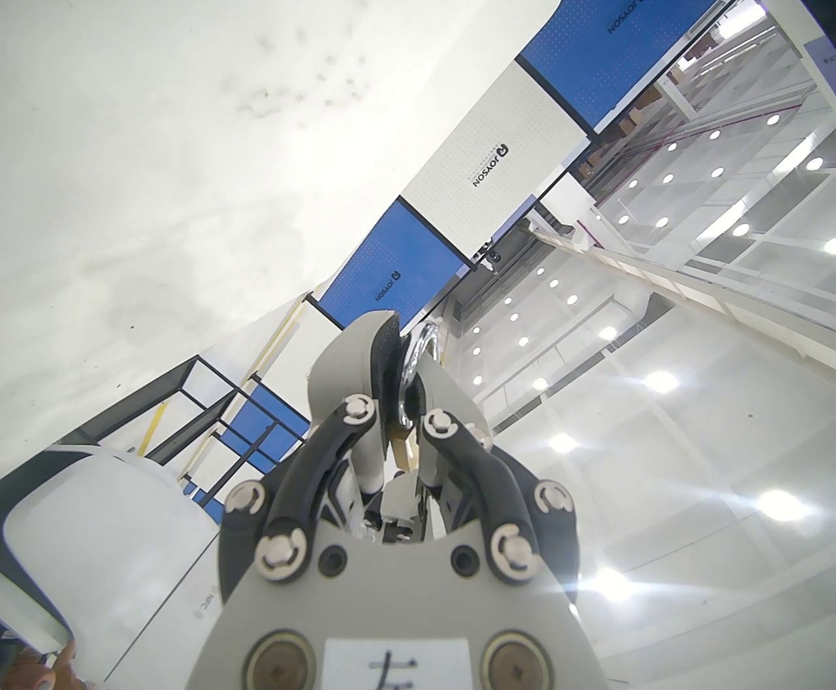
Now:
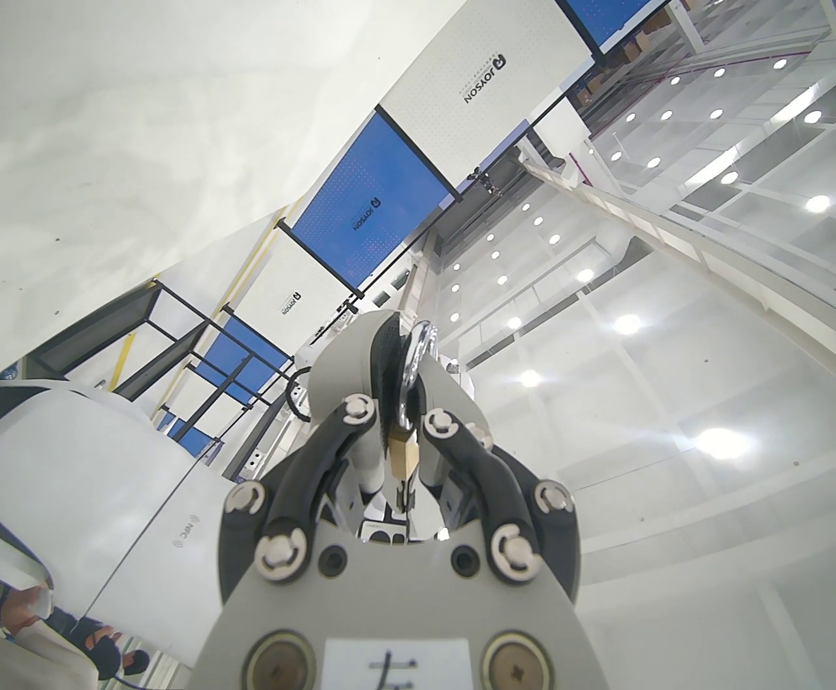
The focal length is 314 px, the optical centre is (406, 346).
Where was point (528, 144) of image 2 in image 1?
[536, 215]
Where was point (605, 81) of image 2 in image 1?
[605, 154]
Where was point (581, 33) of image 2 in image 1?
[575, 119]
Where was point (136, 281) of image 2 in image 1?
[185, 357]
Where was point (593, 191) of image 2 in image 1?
[605, 252]
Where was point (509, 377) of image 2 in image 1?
[539, 442]
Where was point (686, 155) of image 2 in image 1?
[693, 213]
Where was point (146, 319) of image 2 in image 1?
[180, 388]
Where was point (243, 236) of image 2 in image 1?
[274, 310]
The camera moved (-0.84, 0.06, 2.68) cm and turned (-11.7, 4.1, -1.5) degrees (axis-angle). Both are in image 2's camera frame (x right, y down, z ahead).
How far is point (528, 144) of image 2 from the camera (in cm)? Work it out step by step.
In image 1: (536, 215)
Lens distortion: small
Corrected for the turn = (536, 215) rotated by (11.7, -4.1, 1.5) degrees = (528, 140)
Shift in y = 140 - 144 = -4 px, too small to triangulate
Depth by eye ≈ 1038.8 cm
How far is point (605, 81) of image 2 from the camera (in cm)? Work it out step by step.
In image 1: (605, 154)
Lens distortion: too large to triangulate
Depth by eye ≈ 1019.1 cm
